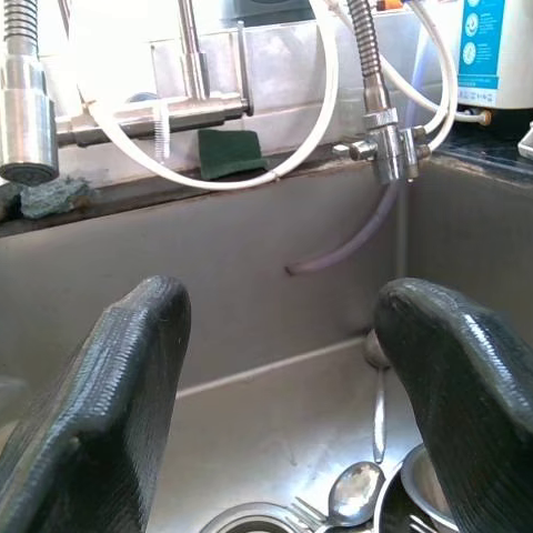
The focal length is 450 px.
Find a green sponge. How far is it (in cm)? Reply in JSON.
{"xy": [228, 152], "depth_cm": 44.1}
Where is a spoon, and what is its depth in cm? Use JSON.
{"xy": [379, 439], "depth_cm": 40.9}
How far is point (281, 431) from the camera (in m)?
0.432
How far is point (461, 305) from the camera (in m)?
0.076
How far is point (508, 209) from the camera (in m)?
0.343
